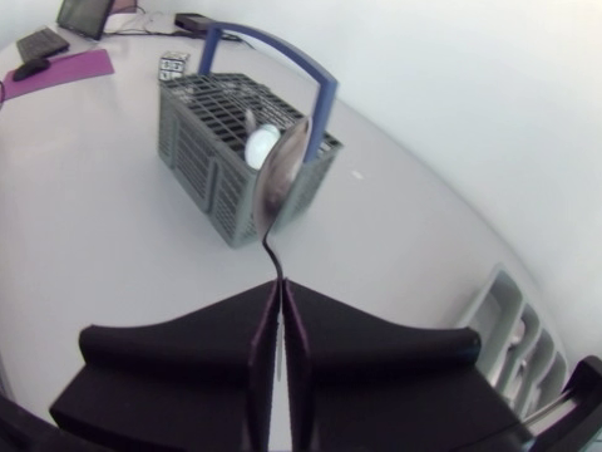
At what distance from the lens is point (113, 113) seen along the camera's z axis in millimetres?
423

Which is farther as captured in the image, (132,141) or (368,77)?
(368,77)

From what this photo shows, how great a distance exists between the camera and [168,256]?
29.7 centimetres

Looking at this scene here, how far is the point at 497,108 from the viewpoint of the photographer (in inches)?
20.23

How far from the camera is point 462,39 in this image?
1.620 feet

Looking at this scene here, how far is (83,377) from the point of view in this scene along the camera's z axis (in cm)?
3.5

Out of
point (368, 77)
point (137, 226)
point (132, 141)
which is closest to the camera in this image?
point (137, 226)

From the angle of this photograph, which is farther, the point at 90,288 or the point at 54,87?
the point at 54,87

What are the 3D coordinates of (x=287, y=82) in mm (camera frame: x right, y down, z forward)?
(-35, -420, 761)

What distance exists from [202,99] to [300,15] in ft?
2.303

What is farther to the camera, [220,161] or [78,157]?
[78,157]

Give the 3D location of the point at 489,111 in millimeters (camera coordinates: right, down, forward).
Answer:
(455, -264, 530)

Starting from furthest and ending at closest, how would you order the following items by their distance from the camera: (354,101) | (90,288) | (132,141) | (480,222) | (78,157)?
(354,101) > (480,222) > (132,141) > (78,157) > (90,288)

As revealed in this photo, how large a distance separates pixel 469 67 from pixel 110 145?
0.768 m

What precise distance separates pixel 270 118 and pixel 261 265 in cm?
17.7

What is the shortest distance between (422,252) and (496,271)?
5.56 inches

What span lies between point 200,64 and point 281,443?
0.469 meters

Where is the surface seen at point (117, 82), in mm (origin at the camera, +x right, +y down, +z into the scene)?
(-422, -329, 497)

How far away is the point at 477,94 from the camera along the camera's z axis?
0.535 metres

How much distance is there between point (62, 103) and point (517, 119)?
1004mm

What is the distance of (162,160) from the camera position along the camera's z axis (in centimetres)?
38.9

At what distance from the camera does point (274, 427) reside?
217 mm

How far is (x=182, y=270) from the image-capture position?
11.51 inches
